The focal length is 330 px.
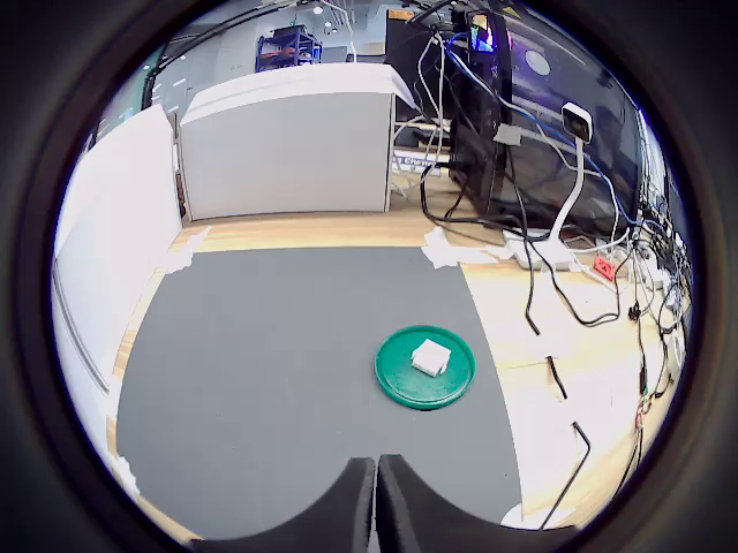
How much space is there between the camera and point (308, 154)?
412 millimetres

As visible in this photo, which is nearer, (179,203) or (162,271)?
(162,271)

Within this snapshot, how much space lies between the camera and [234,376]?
25.4cm

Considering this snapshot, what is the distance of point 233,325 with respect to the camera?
11.82 inches

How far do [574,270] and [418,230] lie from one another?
0.825 feet

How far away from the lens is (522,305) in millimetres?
332

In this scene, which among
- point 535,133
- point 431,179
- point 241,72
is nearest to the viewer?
point 535,133

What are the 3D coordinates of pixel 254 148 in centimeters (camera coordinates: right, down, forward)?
(-16.9, -19.7, 39.5)

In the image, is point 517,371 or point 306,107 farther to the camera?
point 306,107

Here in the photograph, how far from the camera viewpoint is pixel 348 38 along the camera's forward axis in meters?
3.792

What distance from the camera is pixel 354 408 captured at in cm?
24.0

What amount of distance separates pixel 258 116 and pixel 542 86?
0.419 metres

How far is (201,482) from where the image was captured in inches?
6.33

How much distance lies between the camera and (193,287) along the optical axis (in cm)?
34.2

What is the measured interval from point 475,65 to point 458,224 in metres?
0.291

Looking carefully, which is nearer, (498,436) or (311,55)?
(498,436)

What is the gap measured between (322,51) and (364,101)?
533.1 cm

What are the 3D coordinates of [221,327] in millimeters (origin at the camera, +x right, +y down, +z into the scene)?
(-153, 43, 297)

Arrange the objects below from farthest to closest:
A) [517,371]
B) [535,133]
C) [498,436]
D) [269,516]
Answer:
[535,133]
[517,371]
[498,436]
[269,516]

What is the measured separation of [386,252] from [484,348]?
6.83 inches

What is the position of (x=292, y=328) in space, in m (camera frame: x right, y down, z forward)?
(-0.076, 0.041, 0.302)

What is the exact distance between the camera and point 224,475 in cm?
17.4

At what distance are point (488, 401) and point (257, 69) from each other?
5.149 meters
